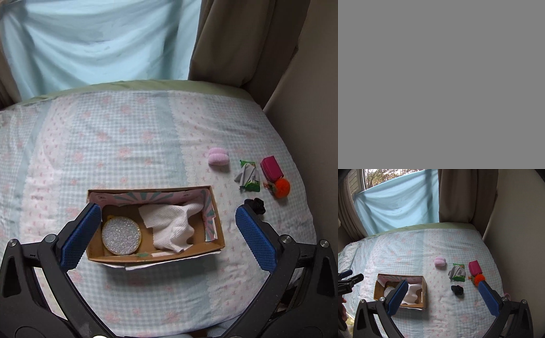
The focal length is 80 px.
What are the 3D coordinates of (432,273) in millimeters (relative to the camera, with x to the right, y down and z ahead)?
(-57, 130, 526)

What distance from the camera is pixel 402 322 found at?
321 millimetres

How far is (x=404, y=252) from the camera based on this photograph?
24.94 inches

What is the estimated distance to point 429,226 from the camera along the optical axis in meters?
0.823

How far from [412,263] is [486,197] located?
0.894 meters

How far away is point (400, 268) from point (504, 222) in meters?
0.932

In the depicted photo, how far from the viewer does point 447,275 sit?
0.515m

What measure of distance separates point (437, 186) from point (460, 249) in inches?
29.81

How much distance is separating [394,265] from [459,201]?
2.622 ft

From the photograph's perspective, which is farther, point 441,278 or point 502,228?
point 502,228

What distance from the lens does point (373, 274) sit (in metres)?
0.507

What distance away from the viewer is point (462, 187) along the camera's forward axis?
550mm

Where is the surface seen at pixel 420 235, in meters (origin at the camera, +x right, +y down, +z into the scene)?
(-0.191, -0.164, 0.740)

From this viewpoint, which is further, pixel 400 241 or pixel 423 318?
pixel 400 241

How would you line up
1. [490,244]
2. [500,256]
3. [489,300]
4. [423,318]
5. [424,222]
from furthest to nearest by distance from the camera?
[424,222] > [490,244] > [500,256] > [423,318] > [489,300]

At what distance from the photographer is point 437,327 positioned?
316mm

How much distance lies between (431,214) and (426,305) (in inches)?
39.62

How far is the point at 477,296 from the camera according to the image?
413 millimetres

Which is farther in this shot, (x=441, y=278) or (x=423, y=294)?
(x=441, y=278)

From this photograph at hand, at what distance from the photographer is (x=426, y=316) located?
35.7cm

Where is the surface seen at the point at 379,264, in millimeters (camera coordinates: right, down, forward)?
(-533, 90, 564)

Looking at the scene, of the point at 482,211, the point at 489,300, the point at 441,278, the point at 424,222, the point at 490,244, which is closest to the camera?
the point at 489,300

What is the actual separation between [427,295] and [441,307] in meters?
0.108
